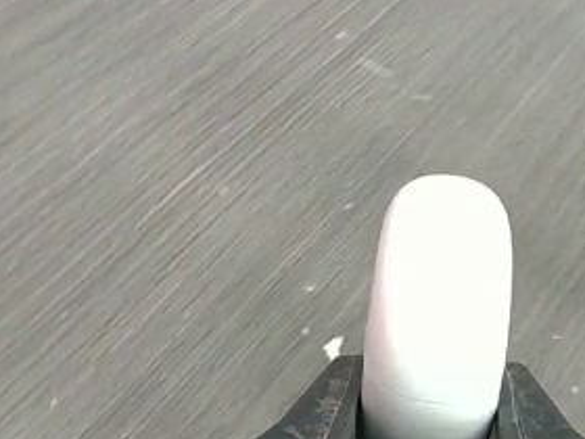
Length of the straight line joining the surface at (398,343) and the surface at (82,260)?
Answer: 225 mm
Which one is closer up, the surface at (398,343) or the surface at (30,116)?
Answer: the surface at (398,343)
Am I right that the surface at (105,38) is closer to the camera than the surface at (82,260), or not? True or false?
Answer: false
what's the real distance the surface at (105,38) to the surface at (354,157)
Answer: 121 mm
Tell me the distance from the viewpoint to the surface at (441,322).
Answer: 111 mm
Estimate the distance between the camera and the surface at (546,327).
Answer: 321 mm
